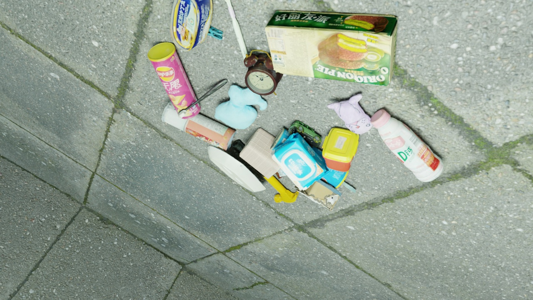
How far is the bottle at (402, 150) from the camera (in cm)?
85.5
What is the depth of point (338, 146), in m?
0.906
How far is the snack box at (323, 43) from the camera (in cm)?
73.4
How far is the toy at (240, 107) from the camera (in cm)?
101.5
